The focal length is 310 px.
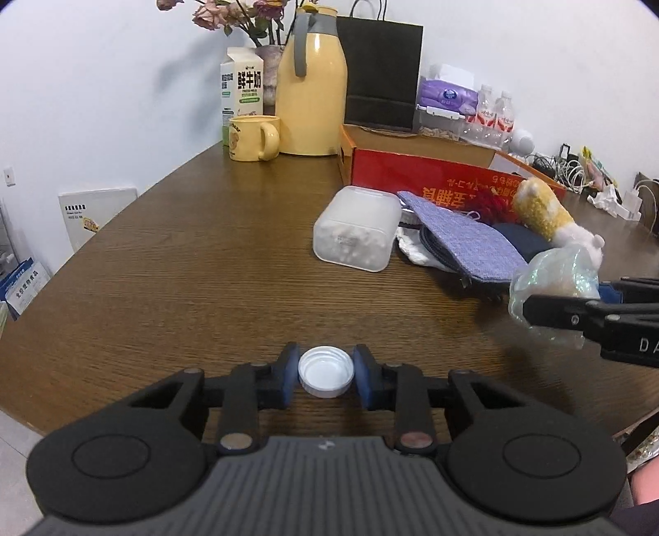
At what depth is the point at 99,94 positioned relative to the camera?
64.9 cm

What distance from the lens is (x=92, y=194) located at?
0.835 m

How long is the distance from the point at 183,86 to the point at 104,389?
85.1cm

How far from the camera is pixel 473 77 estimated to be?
65.1 cm

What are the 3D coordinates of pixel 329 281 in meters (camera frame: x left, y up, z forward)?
(-0.001, -0.005, 0.238)

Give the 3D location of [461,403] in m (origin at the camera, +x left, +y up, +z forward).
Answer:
(-0.038, -0.036, 0.076)

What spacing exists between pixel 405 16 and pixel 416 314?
797 millimetres

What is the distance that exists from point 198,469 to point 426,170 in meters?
0.357

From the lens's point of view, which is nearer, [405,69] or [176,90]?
[405,69]

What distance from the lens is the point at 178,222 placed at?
0.309 metres

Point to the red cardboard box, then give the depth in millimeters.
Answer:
(428,177), 339 millimeters

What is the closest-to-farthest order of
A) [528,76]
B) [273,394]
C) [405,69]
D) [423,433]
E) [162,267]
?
[423,433]
[273,394]
[162,267]
[405,69]
[528,76]

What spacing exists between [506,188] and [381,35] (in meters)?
0.479

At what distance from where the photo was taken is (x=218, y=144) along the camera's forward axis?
2.098 feet

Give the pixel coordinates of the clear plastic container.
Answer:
(356, 229)

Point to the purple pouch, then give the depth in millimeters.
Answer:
(466, 239), 241 millimeters

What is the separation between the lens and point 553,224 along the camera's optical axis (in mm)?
278

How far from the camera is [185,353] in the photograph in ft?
0.554

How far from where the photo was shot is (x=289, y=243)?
28.2 cm

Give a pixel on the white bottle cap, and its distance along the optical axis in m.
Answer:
(326, 371), 0.152 m

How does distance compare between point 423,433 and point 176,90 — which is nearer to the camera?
point 423,433
